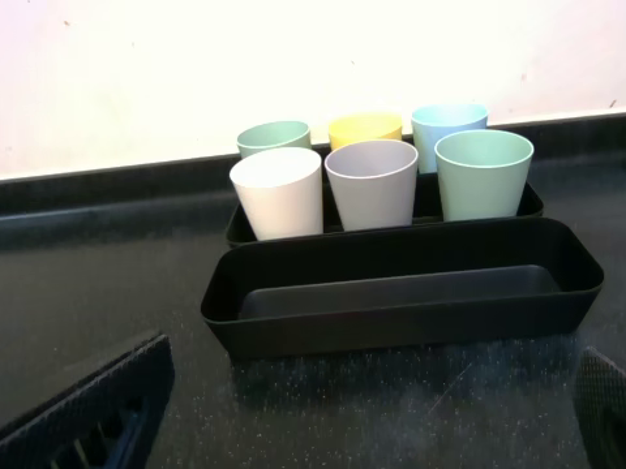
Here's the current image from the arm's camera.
What is the length of the black tray at x=483, y=279 at its widest or tallest, whichever is longer? Reply in plain English.
I'd put the black tray at x=483, y=279 at 259 millimeters.

From the yellow cup at x=369, y=125, how far is the black tray at x=483, y=279? Reply in plain English.
roughly 189 millimeters

depth from camera for the yellow cup at x=369, y=125
Reply in plain English.
Approximately 418 millimeters.

